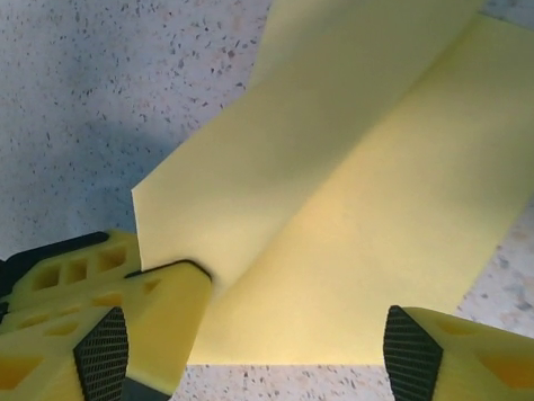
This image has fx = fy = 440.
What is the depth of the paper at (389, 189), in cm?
11.6
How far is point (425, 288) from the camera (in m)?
0.129
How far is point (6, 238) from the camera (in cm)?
37.1
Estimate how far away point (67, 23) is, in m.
0.238
